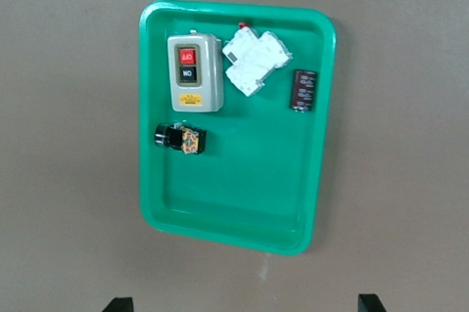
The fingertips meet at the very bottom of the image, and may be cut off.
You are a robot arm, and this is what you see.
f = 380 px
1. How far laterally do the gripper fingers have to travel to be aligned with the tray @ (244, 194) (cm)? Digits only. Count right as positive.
-3.2
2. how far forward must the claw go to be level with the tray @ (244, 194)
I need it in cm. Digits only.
39.7
